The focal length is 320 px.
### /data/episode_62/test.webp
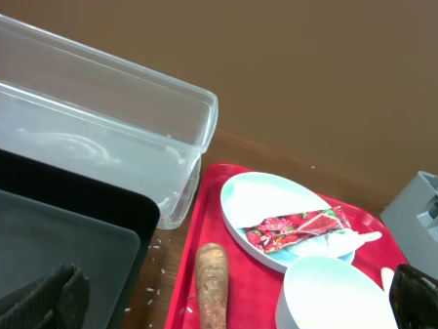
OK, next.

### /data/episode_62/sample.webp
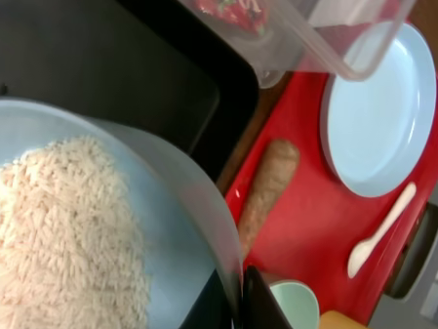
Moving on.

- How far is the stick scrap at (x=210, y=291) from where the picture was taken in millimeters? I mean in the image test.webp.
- Approximately 264 mm.
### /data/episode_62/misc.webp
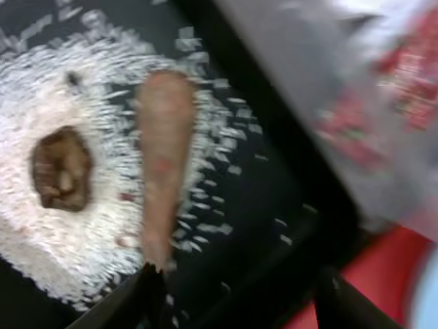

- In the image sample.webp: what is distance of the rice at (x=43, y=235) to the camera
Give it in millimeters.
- Around 107 mm.
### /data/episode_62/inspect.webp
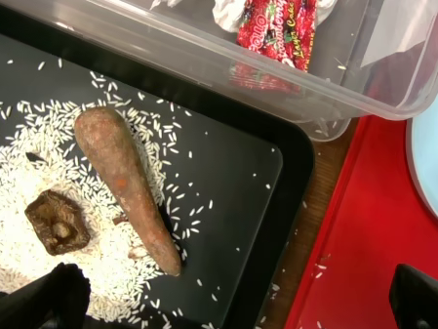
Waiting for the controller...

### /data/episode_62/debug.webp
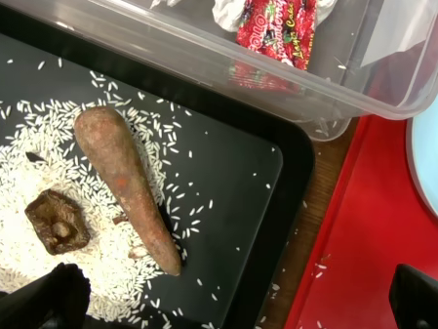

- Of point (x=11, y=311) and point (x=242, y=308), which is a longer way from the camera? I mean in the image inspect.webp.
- Point (x=242, y=308) is further away.
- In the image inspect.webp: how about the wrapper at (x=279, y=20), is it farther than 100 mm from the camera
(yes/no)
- Yes.
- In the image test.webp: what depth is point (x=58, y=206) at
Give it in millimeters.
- Roughly 318 mm from the viewpoint.
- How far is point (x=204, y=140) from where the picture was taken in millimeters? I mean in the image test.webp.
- Maybe 314 mm.
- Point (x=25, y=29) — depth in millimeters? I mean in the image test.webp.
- Approximately 422 mm.
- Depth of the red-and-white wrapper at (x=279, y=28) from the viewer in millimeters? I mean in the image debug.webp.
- Somewhere near 215 mm.
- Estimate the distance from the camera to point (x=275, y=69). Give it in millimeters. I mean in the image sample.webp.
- Estimated at 237 mm.
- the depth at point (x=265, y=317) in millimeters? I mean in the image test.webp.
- The camera is 288 mm from point (x=265, y=317).
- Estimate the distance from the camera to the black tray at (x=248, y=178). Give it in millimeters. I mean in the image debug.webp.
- It's roughly 239 mm from the lens.
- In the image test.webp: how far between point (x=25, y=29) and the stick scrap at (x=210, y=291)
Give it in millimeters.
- 402 mm or so.
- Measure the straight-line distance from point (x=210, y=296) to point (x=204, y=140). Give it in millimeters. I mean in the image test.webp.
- I get 144 mm.
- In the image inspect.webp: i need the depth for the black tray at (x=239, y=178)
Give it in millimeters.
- I'd estimate 239 mm.
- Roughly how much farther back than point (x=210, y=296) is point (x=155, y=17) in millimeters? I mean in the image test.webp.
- 274 mm, approximately.
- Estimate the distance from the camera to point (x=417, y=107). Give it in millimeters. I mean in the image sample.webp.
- Its depth is about 362 mm.
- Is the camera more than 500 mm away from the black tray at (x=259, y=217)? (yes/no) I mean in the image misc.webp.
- No.
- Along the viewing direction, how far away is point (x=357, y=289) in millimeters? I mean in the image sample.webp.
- It's 399 mm away.
